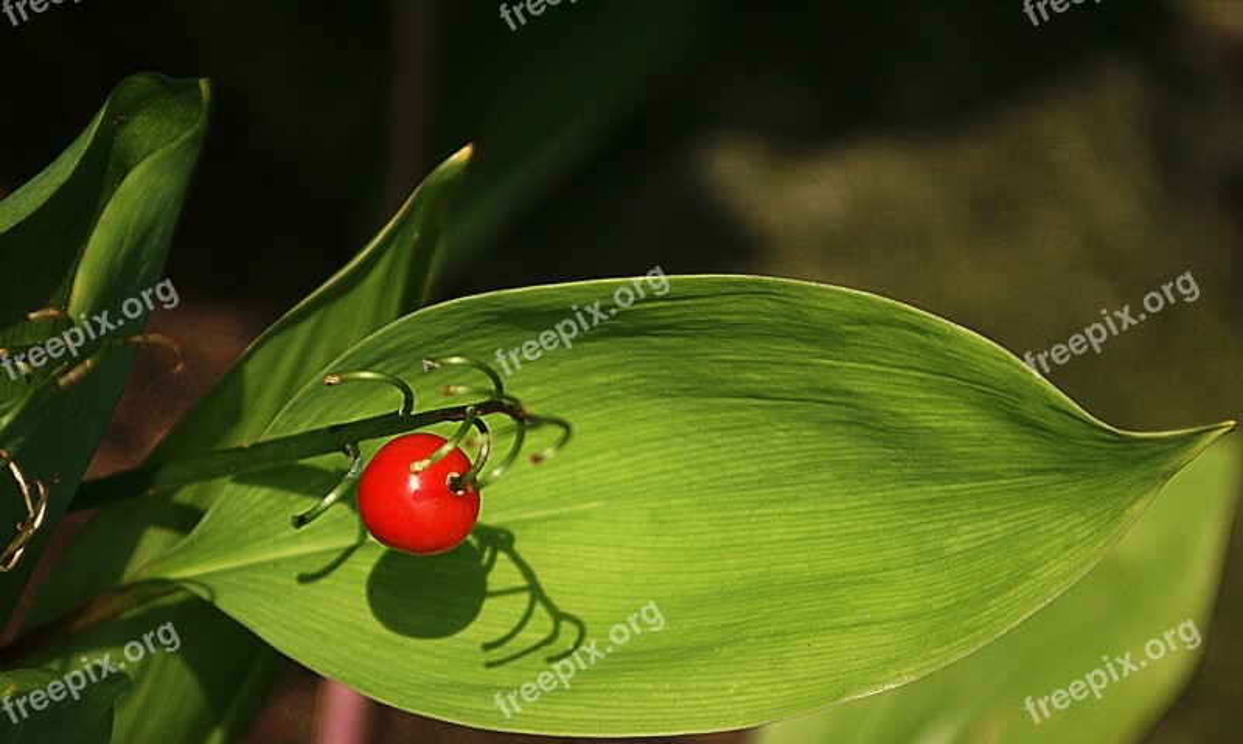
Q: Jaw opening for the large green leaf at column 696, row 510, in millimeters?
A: 35
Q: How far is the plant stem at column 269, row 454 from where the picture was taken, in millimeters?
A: 136
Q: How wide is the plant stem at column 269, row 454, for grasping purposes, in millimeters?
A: 2
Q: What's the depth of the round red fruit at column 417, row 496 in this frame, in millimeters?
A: 134
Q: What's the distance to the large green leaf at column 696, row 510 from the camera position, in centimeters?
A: 14.8
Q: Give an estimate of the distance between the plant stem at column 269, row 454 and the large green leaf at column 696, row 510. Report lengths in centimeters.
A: 3.4
